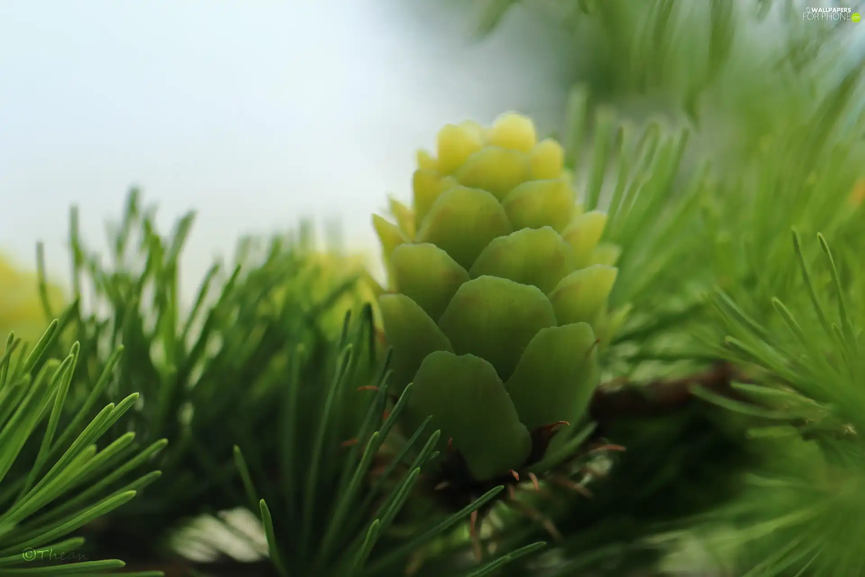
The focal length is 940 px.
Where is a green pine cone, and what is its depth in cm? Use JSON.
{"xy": [495, 293], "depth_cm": 7.4}
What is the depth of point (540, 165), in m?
0.084
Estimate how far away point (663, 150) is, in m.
0.098
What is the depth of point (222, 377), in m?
0.093
